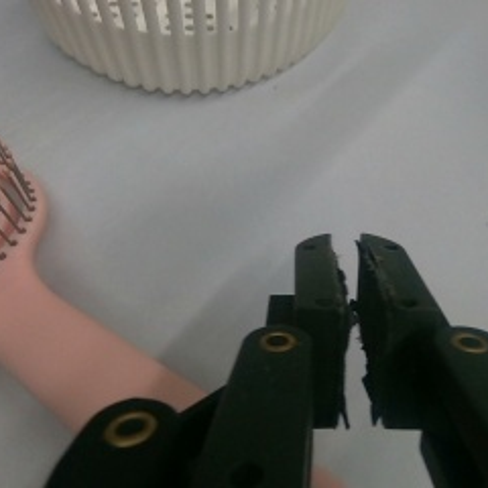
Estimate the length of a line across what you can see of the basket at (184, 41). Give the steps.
Actual size ≈ 10.6 cm
Edge pixels: (57, 46), (316, 46)
Size in the image = 316 - 57 = 259 px
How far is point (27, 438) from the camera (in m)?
0.12
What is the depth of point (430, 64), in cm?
21.4
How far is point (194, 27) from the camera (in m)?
0.15
